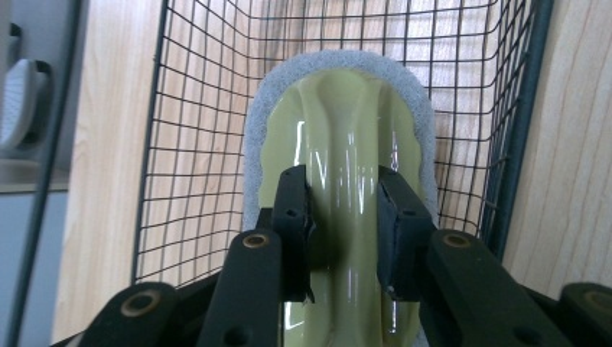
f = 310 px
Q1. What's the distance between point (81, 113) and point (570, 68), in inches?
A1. 15.3 inches

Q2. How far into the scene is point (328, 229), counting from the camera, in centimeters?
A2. 8.9 centimeters

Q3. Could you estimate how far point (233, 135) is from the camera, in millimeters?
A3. 224 millimeters

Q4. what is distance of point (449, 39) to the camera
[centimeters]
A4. 16.1 centimeters

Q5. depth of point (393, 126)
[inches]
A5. 4.4 inches

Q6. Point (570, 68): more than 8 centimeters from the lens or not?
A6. Yes

